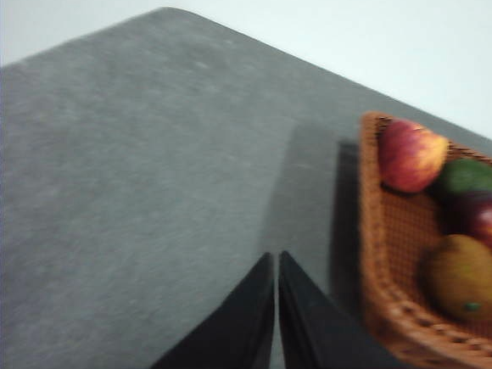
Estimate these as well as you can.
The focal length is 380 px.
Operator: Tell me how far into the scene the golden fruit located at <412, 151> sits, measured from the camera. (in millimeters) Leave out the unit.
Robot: 378
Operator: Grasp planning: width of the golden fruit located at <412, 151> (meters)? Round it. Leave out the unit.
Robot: 0.06
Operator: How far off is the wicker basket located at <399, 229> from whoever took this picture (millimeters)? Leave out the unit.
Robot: 361
